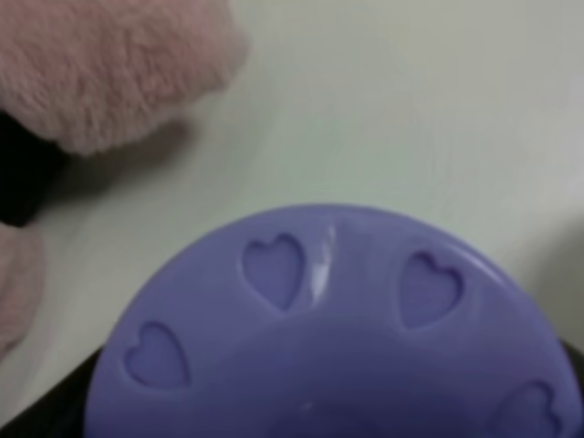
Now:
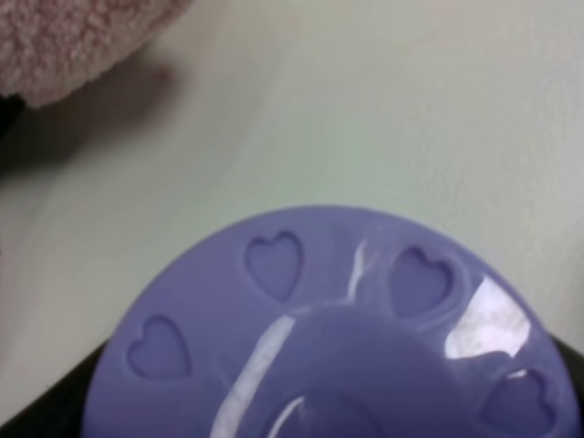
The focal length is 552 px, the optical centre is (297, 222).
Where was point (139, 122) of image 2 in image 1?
[160, 165]
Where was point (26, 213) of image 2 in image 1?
[68, 234]
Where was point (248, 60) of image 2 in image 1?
[249, 120]
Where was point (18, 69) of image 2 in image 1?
[85, 137]
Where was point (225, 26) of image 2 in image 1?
[231, 90]
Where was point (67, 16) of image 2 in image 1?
[126, 104]
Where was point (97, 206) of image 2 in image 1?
[125, 232]
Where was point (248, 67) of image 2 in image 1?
[249, 125]
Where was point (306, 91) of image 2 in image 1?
[294, 147]
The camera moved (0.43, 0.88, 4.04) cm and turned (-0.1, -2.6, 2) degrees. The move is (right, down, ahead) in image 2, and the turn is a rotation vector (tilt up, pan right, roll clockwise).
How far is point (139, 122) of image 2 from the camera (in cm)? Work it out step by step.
In image 1: (160, 165)
Lens distortion: small
Without the rotation = (160, 165) rotated by (0.1, 2.6, -2) degrees = (184, 169)
Disparity in y = 169 - 122 = 47 px
Pixels from centre = 169 - 222 = -53 px
Depth = (focal length × move down - pixels from centre × move ahead) / disparity = (552 × 0.88 - (-53) × 4.04) / 47 = (485.76 - (-214.12)) / 47 = 699.88 / 47 = 14.9 cm
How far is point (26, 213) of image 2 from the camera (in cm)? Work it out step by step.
In image 1: (68, 234)
Lens distortion: small
Without the rotation = (68, 234) rotated by (0.1, 2.6, -2) degrees = (97, 240)
Disparity in x = 97 - 26 = 71 px
Pixels from centre = 97 - 297 = -200 px
Depth = (focal length × move right - pixels from centre × move ahead) / disparity = (552 × 0.43 - (-200) × 4.04) / 71 = (237.36 - (-808)) / 71 = 1045.36 / 71 = 14.7 cm
